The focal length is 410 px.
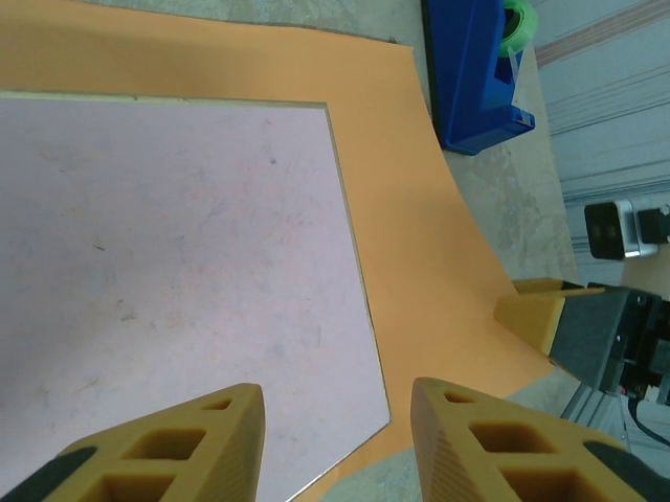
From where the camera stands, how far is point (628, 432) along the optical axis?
67.1 cm

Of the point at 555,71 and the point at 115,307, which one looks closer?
the point at 115,307

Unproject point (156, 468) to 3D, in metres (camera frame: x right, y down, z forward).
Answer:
(-0.026, 0.032, 0.059)

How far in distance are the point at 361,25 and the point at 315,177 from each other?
0.20 m

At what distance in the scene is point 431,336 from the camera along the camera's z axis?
1.093 feet

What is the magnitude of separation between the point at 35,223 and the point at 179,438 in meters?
0.07

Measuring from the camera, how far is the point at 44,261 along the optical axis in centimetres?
10.5

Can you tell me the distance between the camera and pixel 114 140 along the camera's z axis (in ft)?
0.39

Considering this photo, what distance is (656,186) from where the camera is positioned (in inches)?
21.88

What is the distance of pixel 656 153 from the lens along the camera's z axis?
0.55 metres

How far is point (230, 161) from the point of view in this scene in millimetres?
143

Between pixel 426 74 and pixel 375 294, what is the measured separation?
0.684ft

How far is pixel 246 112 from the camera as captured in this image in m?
0.15

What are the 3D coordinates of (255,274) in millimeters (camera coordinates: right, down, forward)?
(-27, 9, 147)

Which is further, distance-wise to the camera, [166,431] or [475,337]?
[475,337]

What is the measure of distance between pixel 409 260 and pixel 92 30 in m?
0.24

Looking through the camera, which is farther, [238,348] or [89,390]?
[238,348]

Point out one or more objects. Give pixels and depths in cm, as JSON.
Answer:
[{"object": "box", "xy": [468, 89], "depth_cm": 33.9}, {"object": "paper", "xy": [419, 252], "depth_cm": 33.2}]
